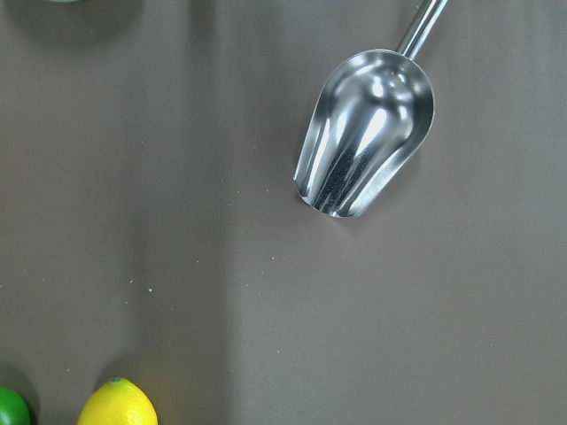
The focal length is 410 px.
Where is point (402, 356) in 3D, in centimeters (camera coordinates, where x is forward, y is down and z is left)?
(38.5, 13.7, -11.1)

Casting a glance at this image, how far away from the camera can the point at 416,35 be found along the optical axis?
13.53 inches

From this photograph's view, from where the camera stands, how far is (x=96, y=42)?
0.388 m

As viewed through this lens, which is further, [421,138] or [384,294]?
[384,294]

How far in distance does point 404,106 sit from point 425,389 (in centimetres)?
26.1

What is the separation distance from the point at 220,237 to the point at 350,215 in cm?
12.3

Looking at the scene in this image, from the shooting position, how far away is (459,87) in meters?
0.388

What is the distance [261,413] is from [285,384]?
0.114 feet

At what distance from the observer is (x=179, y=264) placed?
1.264ft

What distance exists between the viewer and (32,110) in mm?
387

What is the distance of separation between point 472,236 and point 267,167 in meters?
0.204

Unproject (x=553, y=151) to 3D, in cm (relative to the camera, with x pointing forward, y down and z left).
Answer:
(38.7, -5.6, -25.4)

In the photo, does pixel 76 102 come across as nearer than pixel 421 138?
No

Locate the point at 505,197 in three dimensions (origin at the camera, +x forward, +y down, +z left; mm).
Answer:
(386, -13, -208)

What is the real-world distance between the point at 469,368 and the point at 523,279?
99 mm

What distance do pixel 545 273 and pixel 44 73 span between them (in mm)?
510

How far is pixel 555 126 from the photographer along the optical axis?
0.387 m

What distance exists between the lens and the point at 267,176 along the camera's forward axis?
1.268 ft

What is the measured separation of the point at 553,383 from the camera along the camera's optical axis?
385 mm

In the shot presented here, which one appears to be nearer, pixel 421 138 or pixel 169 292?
pixel 421 138

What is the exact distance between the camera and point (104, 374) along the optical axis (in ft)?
1.258
